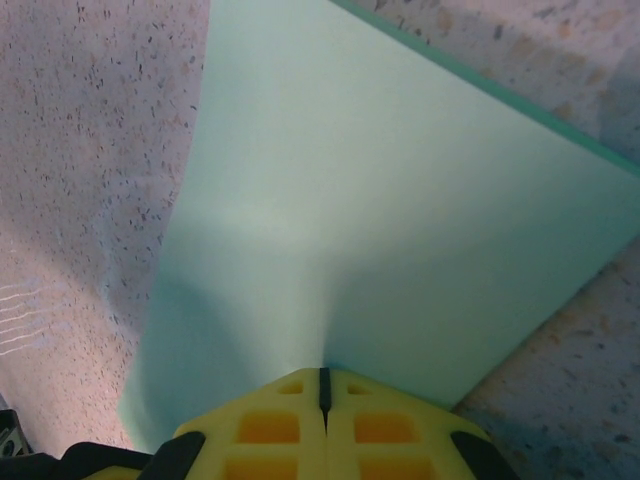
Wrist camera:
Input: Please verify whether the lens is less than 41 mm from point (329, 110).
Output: No.
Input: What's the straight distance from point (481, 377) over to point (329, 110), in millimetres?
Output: The distance separating point (481, 377) and point (329, 110) is roughly 58 mm.
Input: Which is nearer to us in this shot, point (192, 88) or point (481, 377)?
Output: Point (192, 88) and point (481, 377) differ in depth, and the closer of them is point (481, 377).
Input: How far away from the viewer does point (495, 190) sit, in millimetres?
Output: Point (495, 190) lies at roughly 61 mm from the camera.
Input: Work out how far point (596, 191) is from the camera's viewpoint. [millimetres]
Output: Point (596, 191) lies at roughly 52 mm from the camera.
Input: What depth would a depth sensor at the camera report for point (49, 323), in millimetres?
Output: Looking through the camera, point (49, 323) is about 269 mm away.
